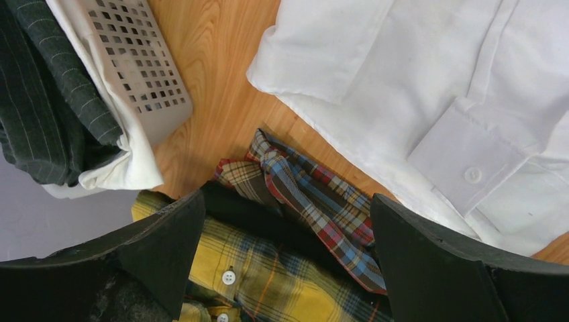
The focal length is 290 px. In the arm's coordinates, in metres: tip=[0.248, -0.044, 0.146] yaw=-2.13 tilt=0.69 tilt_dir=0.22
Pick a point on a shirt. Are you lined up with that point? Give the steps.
Shirt: pixel (425, 82)
Going straight down, the gripper lands at: (362, 132)
Gap right in the image ≈ 0.044 m
Gap up in the image ≈ 0.047 m
Image right, in the arm's axes = (cos(yaw), sin(yaw)) = (cos(-2.13), sin(-2.13)) = (-0.531, -0.848)
Image up, in the arm's axes = (-sin(yaw), cos(yaw)) = (0.848, -0.531)
Move = gap right * image right + gap up * image up = 0.044 * (-0.531, -0.848) + 0.047 * (0.848, -0.531) = (0.016, -0.062) m
Target = tip + move = (0.248, -0.044) + (0.016, -0.062) = (0.264, -0.106) m
Length of the move = sqrt(0.016^2 + (-0.062)^2) = 0.064 m
Lined up (within 0.02 m)? 0.064 >= 0.02, so no
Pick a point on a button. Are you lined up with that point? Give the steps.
Button: pixel (228, 278)
Going straight down, the gripper lands at: (362, 132)
Gap right in the image ≈ -0.087 m
Gap up in the image ≈ -0.137 m
Image right, in the arm's axes = (cos(yaw), sin(yaw)) = (cos(-2.13), sin(-2.13)) = (-0.531, -0.848)
Image up, in the arm's axes = (-sin(yaw), cos(yaw)) = (0.848, -0.531)
Move = gap right * image right + gap up * image up = -0.087 * (-0.531, -0.848) + (-0.137) * (0.848, -0.531) = (-0.070, 0.147) m
Target = tip + move = (0.248, -0.044) + (-0.070, 0.147) = (0.178, 0.103) m
Length of the move = sqrt((-0.070)^2 + 0.147^2) = 0.163 m
Lined up (within 0.02 m)? 0.163 >= 0.02, so no
